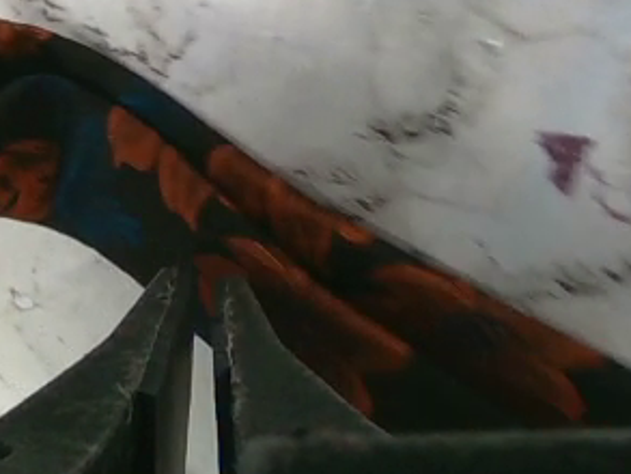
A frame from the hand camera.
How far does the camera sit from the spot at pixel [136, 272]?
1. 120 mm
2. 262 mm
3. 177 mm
3
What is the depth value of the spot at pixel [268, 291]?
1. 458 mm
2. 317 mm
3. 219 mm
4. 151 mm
4
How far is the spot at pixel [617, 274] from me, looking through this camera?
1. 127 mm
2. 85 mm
1
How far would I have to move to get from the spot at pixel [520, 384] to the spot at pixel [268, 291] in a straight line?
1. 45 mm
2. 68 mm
1
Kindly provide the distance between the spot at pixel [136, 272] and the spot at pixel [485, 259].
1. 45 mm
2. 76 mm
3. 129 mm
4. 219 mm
2
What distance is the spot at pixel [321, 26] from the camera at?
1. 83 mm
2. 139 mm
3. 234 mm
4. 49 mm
2
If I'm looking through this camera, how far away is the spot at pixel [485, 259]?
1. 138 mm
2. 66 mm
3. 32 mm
1
